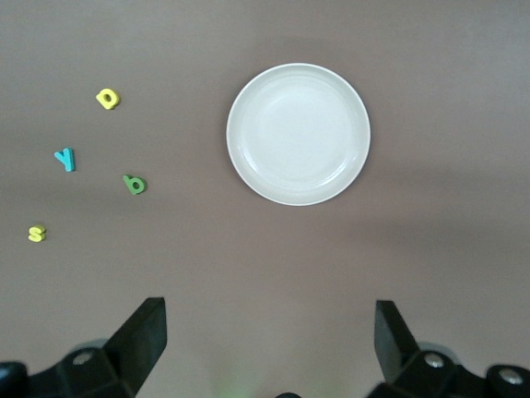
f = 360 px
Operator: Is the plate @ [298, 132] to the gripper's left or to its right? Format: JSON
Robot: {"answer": "right"}
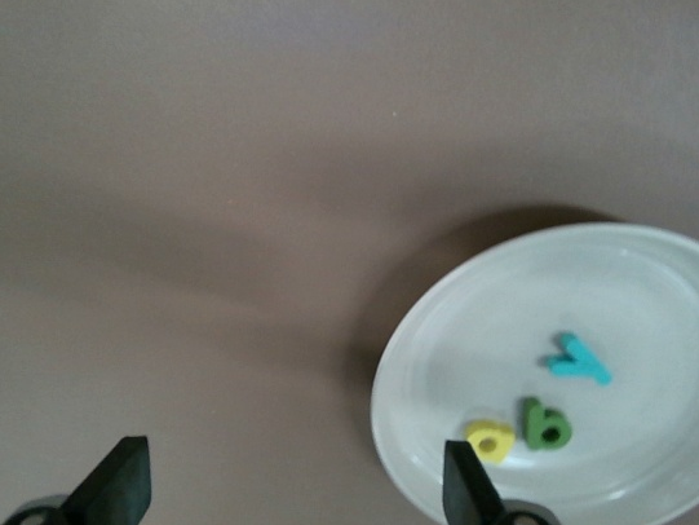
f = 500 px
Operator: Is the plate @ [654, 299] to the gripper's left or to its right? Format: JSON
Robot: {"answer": "right"}
